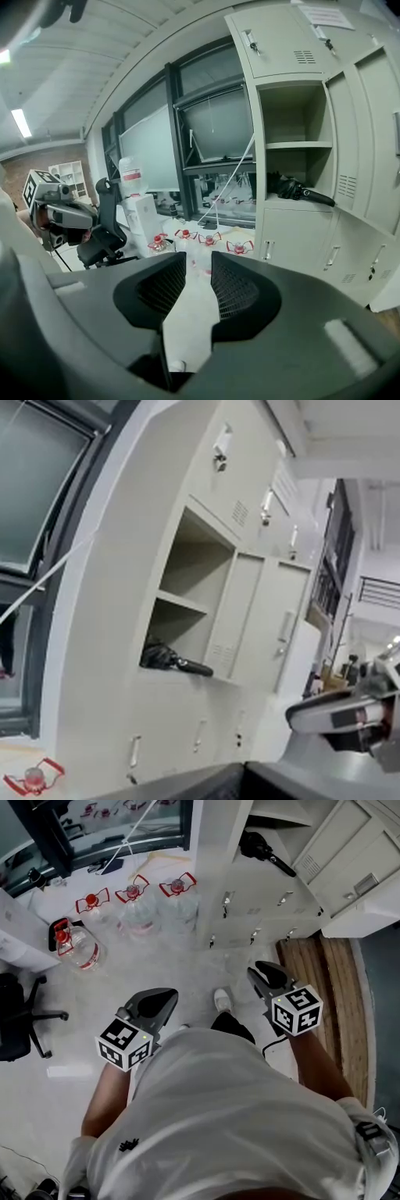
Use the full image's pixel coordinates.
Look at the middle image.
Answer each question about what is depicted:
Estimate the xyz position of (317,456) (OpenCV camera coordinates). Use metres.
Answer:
(0.912, -1.239, 1.714)

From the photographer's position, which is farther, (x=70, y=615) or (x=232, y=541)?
(x=70, y=615)

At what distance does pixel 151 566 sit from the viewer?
538mm

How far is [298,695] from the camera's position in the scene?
55.98 inches

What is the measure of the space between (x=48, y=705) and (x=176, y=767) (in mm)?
658

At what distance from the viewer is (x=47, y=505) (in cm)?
106.8

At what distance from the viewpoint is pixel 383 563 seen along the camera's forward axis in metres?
5.261

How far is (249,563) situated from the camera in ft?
2.417

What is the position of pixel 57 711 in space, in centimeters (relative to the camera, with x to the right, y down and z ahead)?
(-55.3, 39.1, 76.2)

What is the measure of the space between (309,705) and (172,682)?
446 millimetres

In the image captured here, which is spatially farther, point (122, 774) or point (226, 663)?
point (226, 663)

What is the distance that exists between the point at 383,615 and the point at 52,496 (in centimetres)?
677.7

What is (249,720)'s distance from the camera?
1.009 m

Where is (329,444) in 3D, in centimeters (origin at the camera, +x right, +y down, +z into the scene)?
(100.9, -136.2, 166.8)

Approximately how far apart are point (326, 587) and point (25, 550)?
4.448 m

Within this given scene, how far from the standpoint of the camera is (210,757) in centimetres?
80.2

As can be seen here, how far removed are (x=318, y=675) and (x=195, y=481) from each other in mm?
3033

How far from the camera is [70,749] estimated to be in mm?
650

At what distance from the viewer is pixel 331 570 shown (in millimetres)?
4012

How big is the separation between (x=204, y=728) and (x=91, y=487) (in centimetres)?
112.7

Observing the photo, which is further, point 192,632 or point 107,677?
point 192,632

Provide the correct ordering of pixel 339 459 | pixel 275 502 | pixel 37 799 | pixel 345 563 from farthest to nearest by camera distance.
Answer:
pixel 345 563 > pixel 339 459 > pixel 275 502 > pixel 37 799

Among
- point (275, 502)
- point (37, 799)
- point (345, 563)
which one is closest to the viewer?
point (37, 799)
